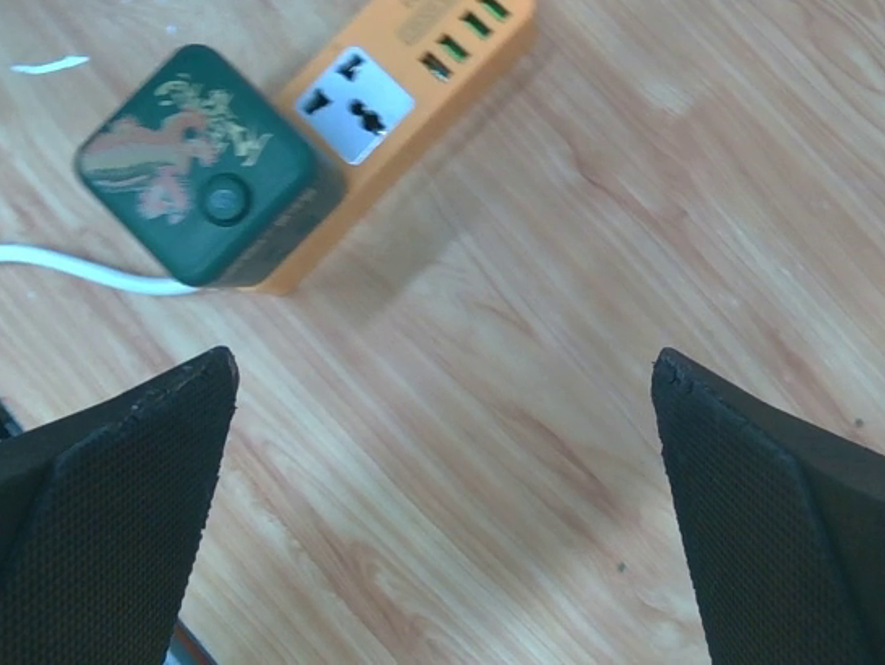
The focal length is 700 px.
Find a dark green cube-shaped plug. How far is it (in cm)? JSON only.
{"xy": [196, 163], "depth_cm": 20.3}
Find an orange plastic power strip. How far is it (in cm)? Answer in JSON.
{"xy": [435, 39], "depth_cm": 26.2}
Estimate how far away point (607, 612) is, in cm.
27.7
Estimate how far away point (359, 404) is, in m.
0.288
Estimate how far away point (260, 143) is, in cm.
20.3
